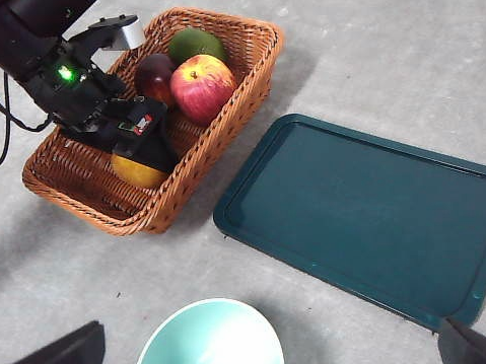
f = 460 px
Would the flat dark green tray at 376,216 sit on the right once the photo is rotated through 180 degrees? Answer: no
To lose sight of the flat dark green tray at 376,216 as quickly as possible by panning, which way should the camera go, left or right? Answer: left
